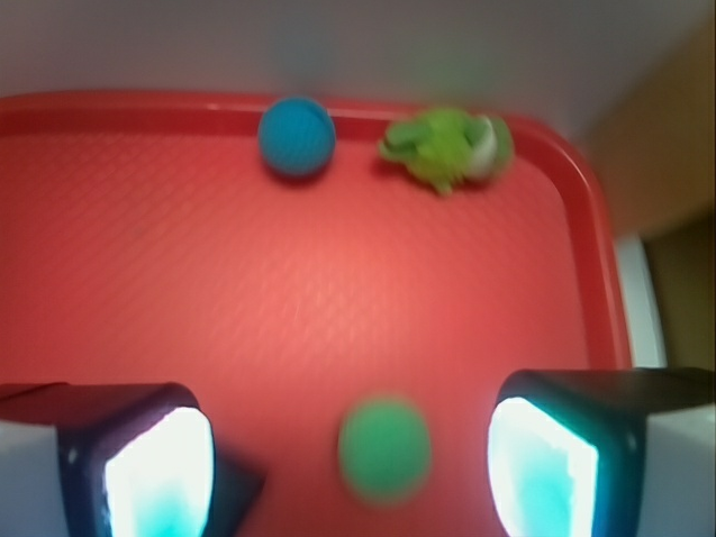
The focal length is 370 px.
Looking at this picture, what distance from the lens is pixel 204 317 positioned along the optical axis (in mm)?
189

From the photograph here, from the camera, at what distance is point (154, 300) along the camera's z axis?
0.187 m

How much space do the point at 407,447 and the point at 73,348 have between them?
172mm

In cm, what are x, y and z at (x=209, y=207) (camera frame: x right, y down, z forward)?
(-8.3, -3.5, 20.4)

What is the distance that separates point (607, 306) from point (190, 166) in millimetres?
252

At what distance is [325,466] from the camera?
17.9 centimetres

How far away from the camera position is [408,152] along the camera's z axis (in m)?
0.204

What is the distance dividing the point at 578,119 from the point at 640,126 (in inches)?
1.55

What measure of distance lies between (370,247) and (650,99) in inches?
6.69

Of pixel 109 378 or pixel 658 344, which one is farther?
pixel 658 344

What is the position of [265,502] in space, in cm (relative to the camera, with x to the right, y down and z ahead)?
(-4.4, 11.4, 17.1)

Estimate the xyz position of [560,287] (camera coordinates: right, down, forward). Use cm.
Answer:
(12.1, 1.1, 22.2)

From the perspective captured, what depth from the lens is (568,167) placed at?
0.758 feet

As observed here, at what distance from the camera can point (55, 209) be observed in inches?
7.53

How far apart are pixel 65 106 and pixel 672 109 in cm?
33.1

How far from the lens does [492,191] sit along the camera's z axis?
231 millimetres

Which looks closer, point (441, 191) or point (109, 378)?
point (109, 378)

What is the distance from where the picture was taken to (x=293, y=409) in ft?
0.604

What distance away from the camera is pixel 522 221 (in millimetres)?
228

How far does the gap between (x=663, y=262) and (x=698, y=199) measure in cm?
7.5
